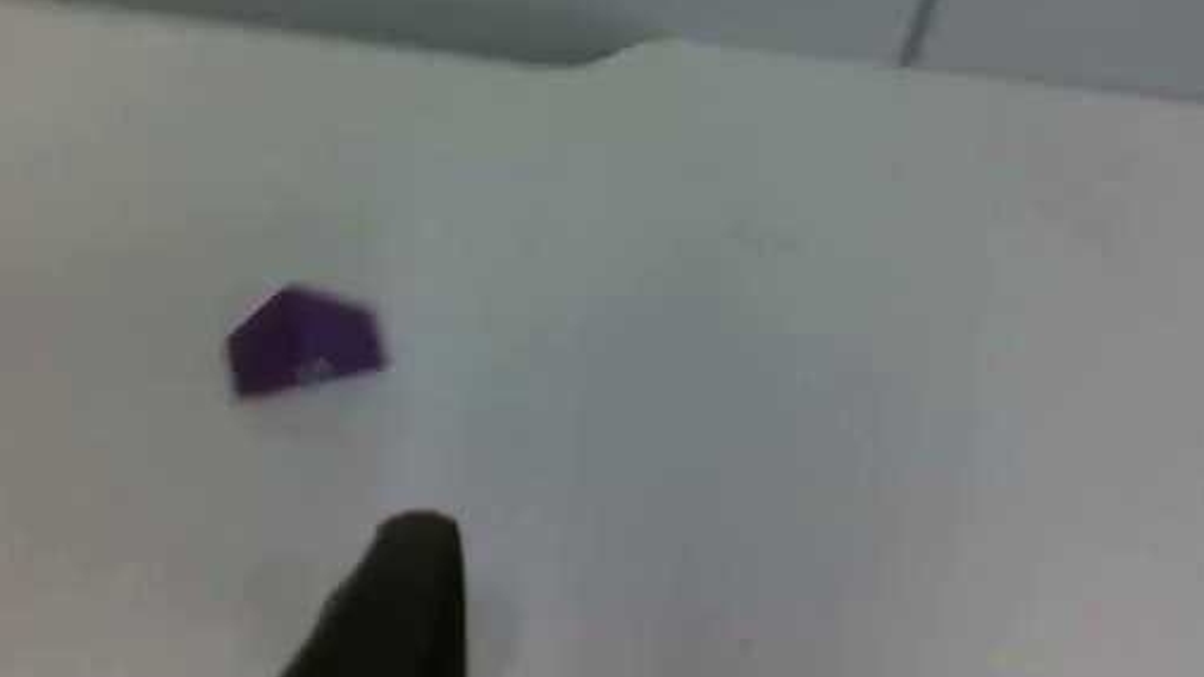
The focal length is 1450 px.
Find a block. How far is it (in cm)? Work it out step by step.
Pixel: (303, 342)
Endpoints: (227, 353), (378, 318)
Size in the image = sqrt((378 - 227)^2 + (353 - 318)^2) = 155 px
Actual size ≈ 6.0 cm
Distance from the camera = focal length * actual size / size in the image = 1450 * 6.0 / 155 = 56.1 cm
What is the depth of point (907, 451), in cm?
55.3
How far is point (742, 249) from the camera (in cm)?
61.4
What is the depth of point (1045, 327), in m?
0.592
